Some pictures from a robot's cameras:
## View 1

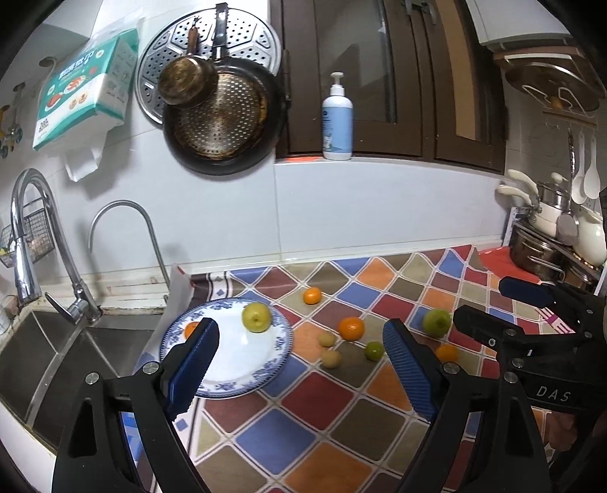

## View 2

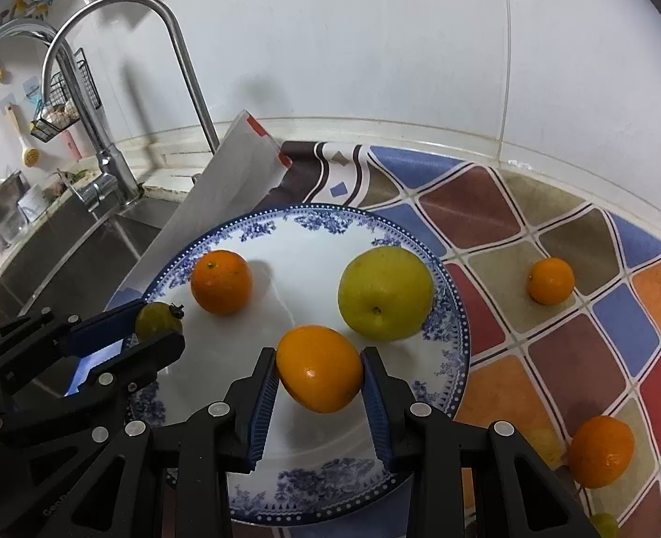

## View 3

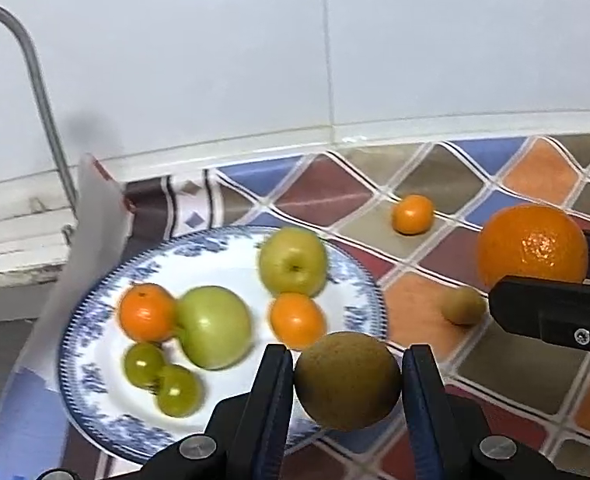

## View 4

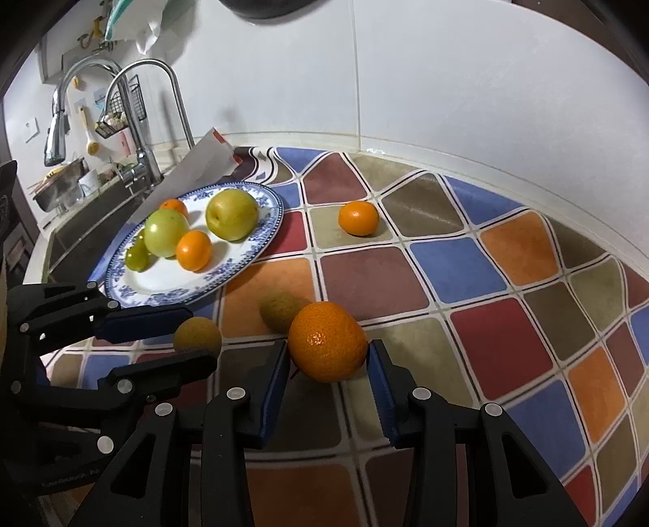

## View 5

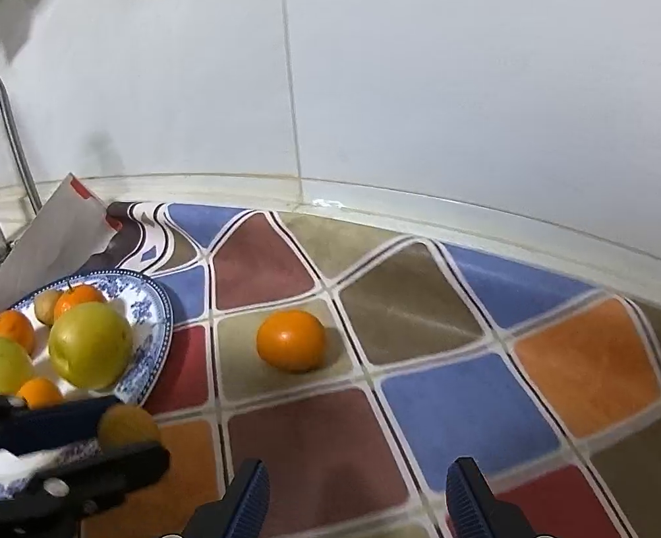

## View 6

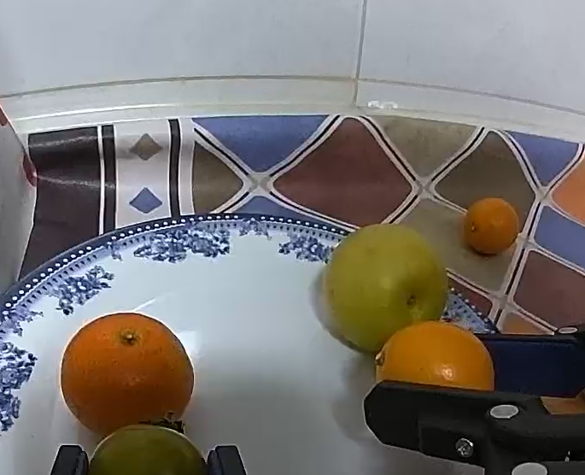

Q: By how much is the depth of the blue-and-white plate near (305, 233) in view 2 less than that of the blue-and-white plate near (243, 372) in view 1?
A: 0.074 m
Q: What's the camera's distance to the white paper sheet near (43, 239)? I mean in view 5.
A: about 0.294 m
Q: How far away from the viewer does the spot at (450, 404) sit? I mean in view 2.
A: about 0.116 m
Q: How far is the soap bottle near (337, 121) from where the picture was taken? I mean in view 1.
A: about 0.390 m
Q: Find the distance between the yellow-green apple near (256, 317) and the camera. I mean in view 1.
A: about 0.348 m
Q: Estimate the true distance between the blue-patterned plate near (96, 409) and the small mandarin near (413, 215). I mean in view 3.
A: about 0.270 m
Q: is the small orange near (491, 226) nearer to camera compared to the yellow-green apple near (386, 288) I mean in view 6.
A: no
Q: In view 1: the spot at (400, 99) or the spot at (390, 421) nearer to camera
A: the spot at (390, 421)
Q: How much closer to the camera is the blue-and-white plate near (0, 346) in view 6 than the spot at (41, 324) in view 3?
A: 0.124 m
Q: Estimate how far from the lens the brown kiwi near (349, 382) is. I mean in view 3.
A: about 0.112 m
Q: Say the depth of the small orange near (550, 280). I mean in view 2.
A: about 0.142 m
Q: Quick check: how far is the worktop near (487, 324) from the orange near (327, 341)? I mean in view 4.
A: about 0.118 m
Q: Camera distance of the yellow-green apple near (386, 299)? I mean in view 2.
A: about 0.128 m
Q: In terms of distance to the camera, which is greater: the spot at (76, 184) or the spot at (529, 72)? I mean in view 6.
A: the spot at (529, 72)
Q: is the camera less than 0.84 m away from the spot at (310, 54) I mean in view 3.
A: yes
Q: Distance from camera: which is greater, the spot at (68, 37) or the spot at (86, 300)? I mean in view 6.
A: the spot at (68, 37)
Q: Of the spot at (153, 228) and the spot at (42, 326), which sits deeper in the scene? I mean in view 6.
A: the spot at (153, 228)
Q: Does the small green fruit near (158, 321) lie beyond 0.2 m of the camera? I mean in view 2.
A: no
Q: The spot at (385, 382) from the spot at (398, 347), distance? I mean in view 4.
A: about 0.062 m
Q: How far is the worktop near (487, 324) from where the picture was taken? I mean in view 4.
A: about 0.146 m
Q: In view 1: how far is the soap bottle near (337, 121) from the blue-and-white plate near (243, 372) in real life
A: about 0.457 m
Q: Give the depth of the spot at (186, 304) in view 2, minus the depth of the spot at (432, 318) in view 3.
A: -0.114 m
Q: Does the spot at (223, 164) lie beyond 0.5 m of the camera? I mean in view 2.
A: no
